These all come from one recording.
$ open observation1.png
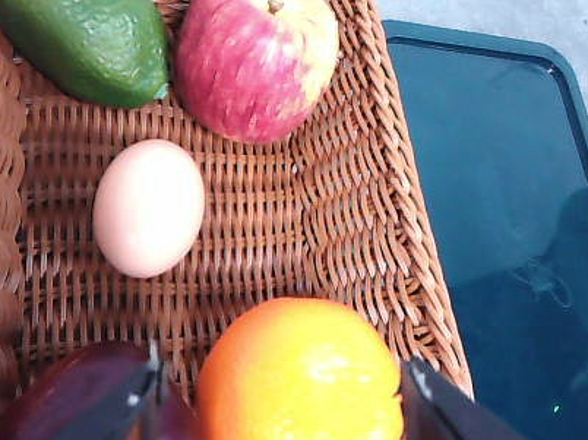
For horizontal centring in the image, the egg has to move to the right.
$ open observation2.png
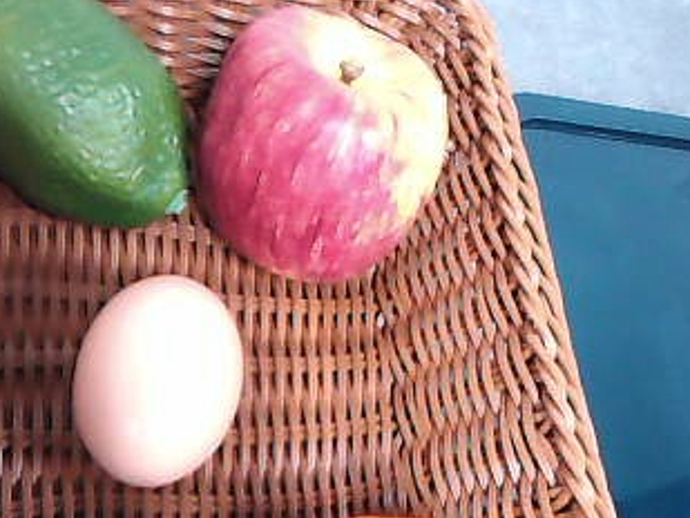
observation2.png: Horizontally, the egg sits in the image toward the left.
